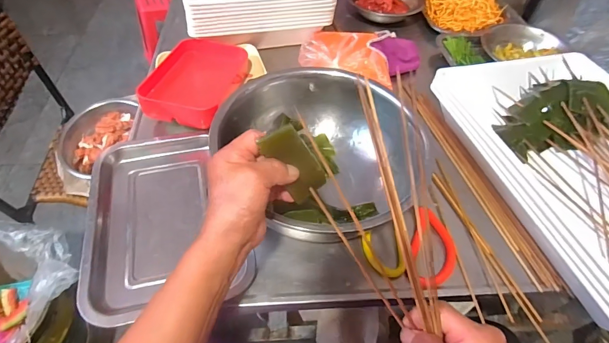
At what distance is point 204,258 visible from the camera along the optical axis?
27.9 cm

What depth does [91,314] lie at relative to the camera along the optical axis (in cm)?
36.2

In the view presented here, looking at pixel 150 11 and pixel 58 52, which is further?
pixel 58 52

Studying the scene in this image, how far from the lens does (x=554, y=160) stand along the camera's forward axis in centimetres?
53.3

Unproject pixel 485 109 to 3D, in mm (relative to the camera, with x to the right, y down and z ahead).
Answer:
(284, -97, 588)

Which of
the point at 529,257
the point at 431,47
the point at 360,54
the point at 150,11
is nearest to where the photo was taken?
the point at 529,257

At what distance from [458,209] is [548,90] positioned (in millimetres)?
223

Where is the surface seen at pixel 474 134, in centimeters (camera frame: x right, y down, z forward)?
(25.7, -5.6, 56.8)

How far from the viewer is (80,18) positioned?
1.778 meters

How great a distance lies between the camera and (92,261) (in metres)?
0.400

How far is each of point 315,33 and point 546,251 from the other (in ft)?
1.655

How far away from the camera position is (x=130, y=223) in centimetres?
44.2

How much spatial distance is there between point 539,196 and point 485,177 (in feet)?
0.221

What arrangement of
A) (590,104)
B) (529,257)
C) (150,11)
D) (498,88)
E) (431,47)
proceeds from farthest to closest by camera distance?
(150,11), (431,47), (498,88), (590,104), (529,257)

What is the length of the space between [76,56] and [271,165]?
1.706 m

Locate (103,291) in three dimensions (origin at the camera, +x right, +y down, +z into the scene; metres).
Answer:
(-0.218, 0.130, 0.387)

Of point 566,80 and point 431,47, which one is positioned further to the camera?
point 431,47

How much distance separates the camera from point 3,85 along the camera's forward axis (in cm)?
71.4

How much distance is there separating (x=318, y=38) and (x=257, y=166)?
1.503 feet

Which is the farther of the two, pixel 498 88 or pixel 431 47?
pixel 431 47

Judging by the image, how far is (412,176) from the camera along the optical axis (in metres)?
0.502

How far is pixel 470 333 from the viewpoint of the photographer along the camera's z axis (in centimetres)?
29.5
